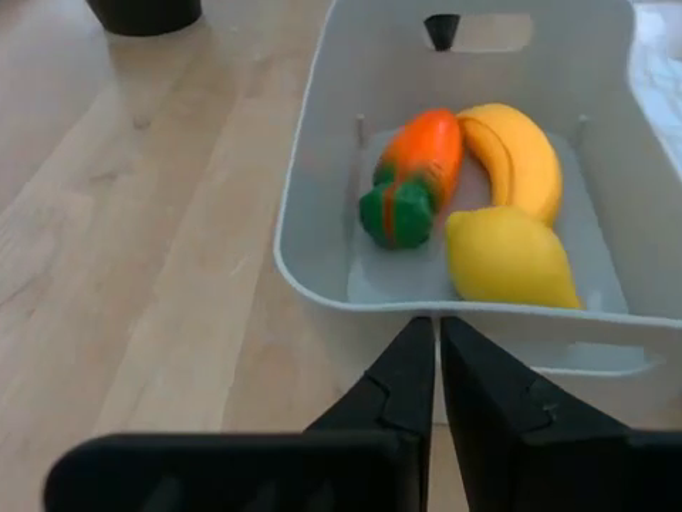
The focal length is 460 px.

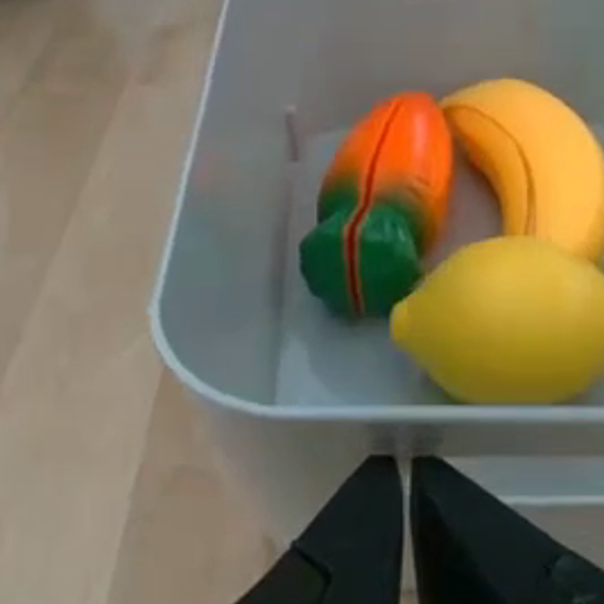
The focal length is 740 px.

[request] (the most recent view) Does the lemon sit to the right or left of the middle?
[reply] Right.
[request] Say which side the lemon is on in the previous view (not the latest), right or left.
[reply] Right.
